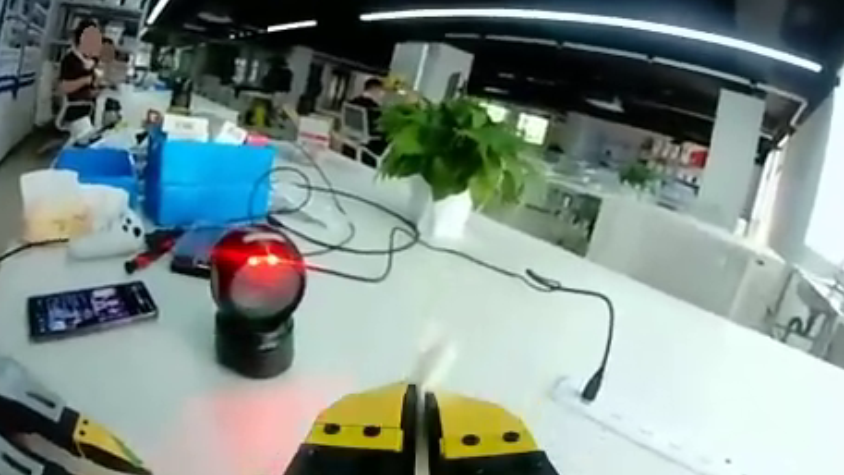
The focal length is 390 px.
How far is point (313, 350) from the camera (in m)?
0.38
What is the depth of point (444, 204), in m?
0.84
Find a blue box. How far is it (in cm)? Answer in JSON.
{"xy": [106, 167], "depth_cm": 60.2}
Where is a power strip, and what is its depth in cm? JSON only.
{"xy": [687, 453], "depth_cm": 29.3}
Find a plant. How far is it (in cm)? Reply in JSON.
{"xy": [446, 141], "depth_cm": 78.5}
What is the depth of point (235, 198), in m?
0.62
